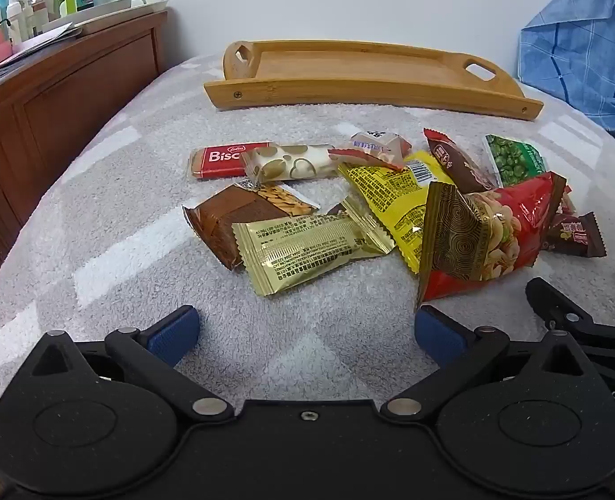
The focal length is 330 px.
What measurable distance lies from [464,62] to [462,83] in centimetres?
7.2

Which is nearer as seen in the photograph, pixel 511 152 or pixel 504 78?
pixel 511 152

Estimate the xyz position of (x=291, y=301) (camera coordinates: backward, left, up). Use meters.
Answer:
(-0.158, 0.008, -0.025)

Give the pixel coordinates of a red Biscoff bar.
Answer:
(222, 159)

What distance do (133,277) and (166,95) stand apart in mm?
304

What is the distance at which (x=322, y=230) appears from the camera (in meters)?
0.17

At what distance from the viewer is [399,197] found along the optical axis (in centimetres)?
17.4

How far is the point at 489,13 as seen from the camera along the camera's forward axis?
0.52m

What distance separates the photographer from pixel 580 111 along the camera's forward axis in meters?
0.48

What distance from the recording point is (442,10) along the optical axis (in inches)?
21.15

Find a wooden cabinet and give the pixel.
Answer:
(44,119)

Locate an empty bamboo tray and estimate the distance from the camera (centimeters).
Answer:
(368,79), 28.2 centimeters

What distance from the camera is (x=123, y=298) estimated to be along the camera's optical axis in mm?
158

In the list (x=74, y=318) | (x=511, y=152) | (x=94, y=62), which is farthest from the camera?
(x=94, y=62)

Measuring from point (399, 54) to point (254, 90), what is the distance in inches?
12.79

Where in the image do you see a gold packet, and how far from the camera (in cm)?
(311, 250), 16.1 cm

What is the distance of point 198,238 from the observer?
0.603 ft

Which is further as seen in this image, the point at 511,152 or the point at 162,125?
the point at 162,125

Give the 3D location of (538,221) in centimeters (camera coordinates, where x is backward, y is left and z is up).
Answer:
(-13.3, -11.2, 1.2)

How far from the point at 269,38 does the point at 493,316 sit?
2.234ft

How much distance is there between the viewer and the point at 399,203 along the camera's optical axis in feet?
0.56

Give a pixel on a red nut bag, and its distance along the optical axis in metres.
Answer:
(488, 239), 0.126 metres
